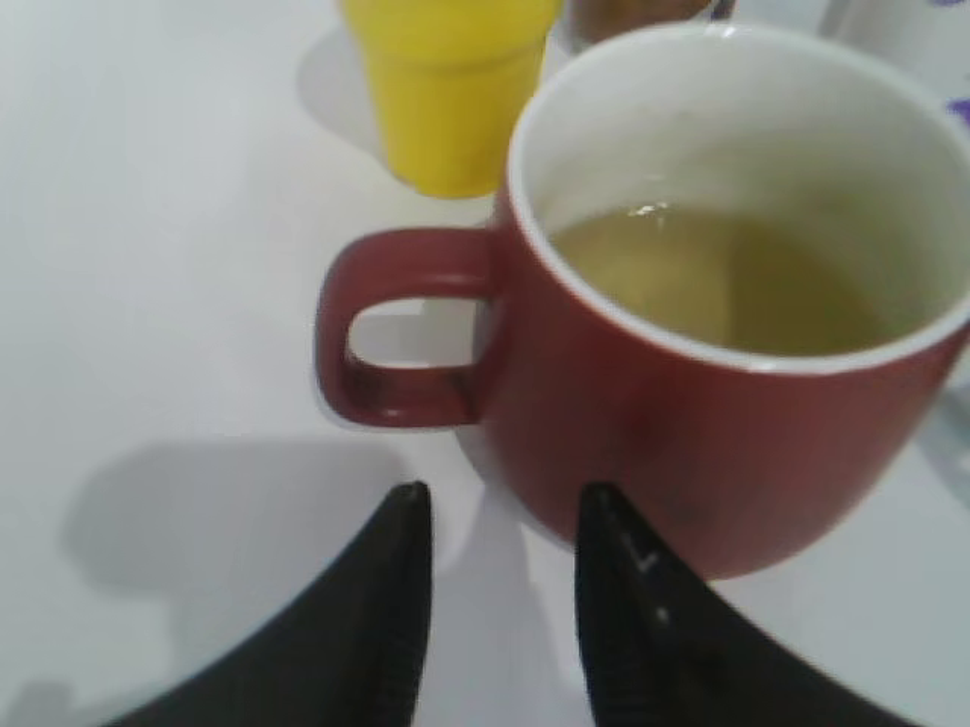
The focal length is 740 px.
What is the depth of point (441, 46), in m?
0.18
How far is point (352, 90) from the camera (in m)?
0.26
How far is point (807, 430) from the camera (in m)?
0.11
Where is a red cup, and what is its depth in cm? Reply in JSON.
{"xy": [743, 450], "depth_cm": 11.6}
